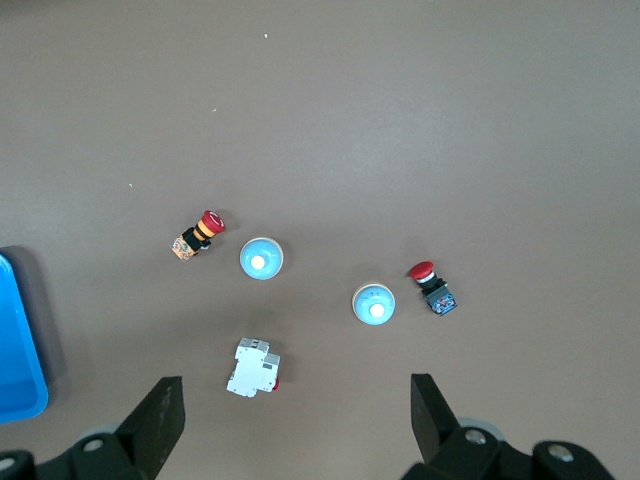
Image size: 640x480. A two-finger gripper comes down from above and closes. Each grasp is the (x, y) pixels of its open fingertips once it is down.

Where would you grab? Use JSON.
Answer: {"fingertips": [[241, 239], [283, 274]]}

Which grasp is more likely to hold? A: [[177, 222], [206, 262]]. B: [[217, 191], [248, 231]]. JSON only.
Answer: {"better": "A", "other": "misses"}

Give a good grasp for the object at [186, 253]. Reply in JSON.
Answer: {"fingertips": [[187, 221], [215, 250]]}

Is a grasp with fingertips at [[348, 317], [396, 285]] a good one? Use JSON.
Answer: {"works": true}

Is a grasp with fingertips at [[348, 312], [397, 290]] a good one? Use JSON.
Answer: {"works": true}

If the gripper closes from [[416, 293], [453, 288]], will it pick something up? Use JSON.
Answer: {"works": true}

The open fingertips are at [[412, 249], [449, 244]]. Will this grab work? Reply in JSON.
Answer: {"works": false, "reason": "misses"}

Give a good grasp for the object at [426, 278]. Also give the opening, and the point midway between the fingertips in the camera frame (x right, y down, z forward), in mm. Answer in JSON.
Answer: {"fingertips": [[415, 296], [448, 276]], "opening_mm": 58, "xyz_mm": [166, 68, 587]}

